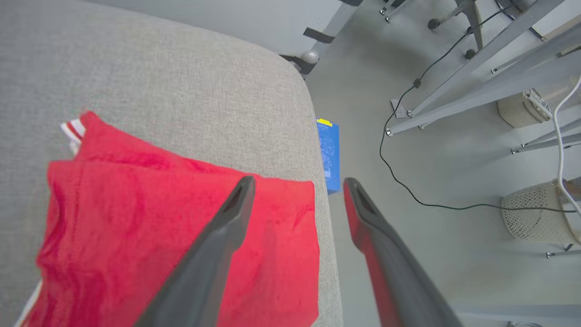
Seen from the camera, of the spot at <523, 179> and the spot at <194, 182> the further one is the spot at <523, 179>.
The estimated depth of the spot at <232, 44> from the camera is 30.8 centimetres.
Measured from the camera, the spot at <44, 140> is 16.8 centimetres away.
